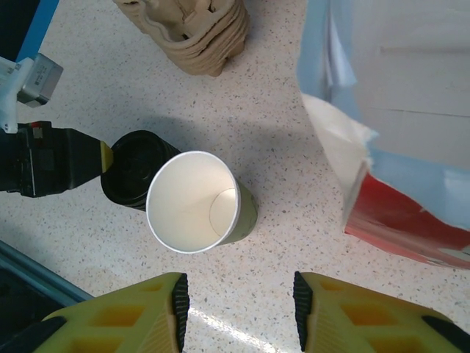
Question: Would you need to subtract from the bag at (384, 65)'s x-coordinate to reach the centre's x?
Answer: Yes

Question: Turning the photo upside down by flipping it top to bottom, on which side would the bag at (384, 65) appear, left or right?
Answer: Right

